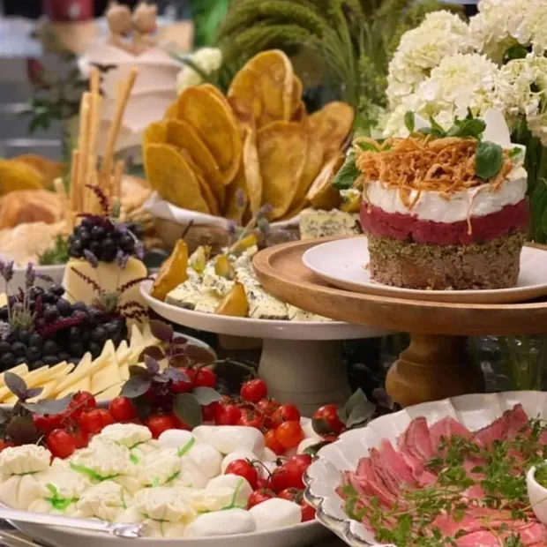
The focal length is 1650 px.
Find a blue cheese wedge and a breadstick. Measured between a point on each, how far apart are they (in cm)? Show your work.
Blue cheese wedge: pixel (328, 223), depth ≈ 194.8 cm
Breadstick: pixel (117, 122), depth ≈ 231.3 cm
Offset across the image ≈ 32.2 cm
Depth offset = 231.3 − 194.8 = 36.5 cm
Distance = √(offset across the image² + depth offset²) = √(32.2² + 36.5²) = 48.7 cm
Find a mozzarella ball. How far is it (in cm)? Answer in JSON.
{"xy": [221, 523], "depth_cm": 140.1}
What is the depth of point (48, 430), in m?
1.568
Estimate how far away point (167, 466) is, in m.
1.464
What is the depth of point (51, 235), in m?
2.250
